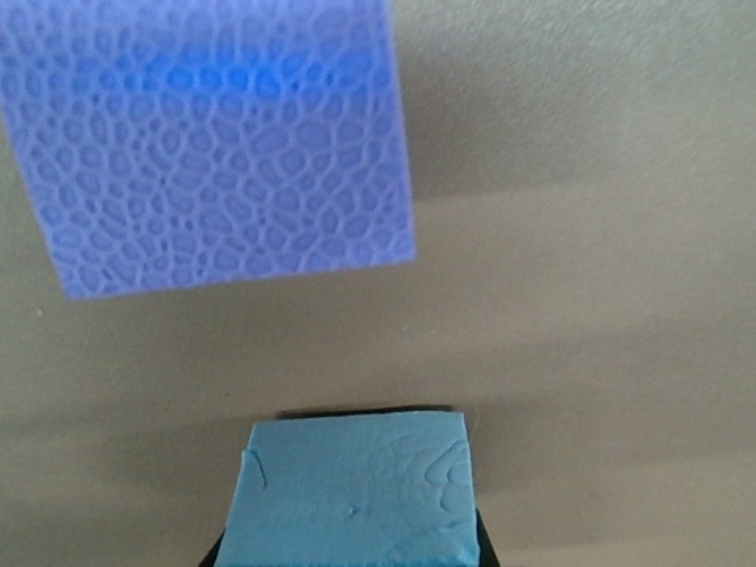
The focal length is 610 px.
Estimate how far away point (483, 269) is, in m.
0.160
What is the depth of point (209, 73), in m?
0.089
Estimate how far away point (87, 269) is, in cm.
10.1
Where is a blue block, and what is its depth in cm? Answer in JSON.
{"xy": [348, 561], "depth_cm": 11.9}
